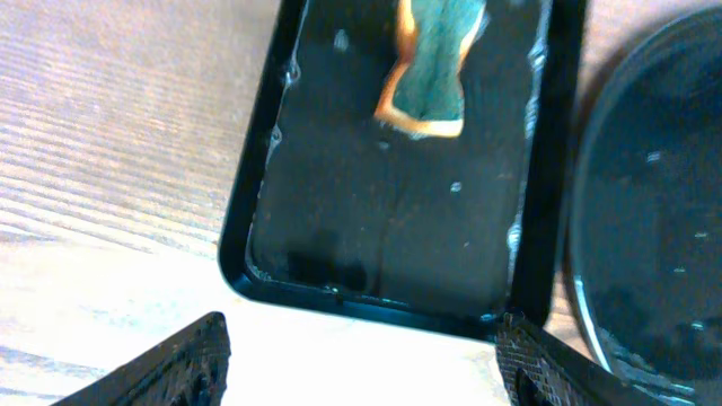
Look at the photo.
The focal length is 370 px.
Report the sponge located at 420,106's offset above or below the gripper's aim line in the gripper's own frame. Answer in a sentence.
In the gripper frame, the vertical correction needed to align with the sponge located at 420,106 is 0.028 meters up.
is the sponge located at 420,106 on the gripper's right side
yes
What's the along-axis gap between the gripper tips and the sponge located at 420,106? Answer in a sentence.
Ignoring sideways offset, the sponge located at 420,106 is ahead of the fingertips along the gripper's pointing direction by 0.153 meters.
